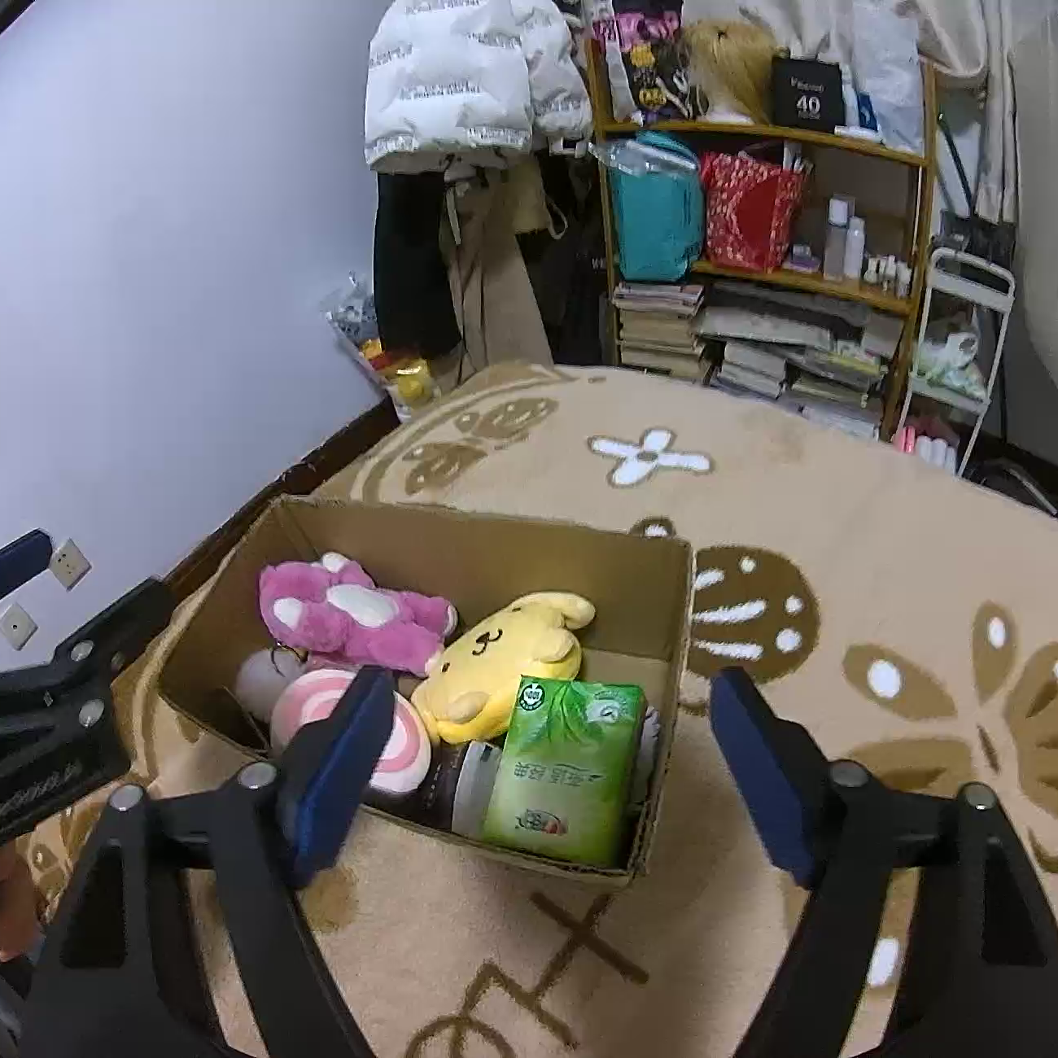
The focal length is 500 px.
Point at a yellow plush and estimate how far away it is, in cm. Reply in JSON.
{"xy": [465, 696], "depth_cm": 22.2}
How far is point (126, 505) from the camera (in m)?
0.81
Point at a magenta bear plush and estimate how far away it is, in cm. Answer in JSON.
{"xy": [325, 608], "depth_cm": 25.0}
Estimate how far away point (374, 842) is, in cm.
23.4
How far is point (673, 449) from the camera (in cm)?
44.3
